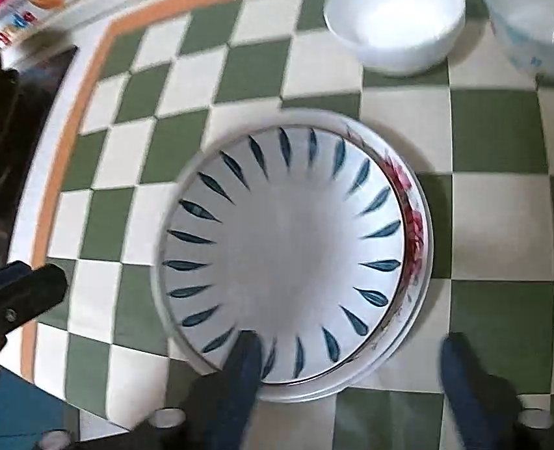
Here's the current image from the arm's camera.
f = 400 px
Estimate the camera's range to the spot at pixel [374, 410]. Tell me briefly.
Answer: About 247 mm from the camera.
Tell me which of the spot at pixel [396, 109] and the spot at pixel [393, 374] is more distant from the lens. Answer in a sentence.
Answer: I'd go with the spot at pixel [396, 109].
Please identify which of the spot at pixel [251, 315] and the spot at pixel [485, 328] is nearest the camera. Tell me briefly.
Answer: The spot at pixel [485, 328], I think.
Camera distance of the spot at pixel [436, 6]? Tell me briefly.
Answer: Around 281 mm.
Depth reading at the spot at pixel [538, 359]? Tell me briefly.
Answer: 212 mm, roughly.
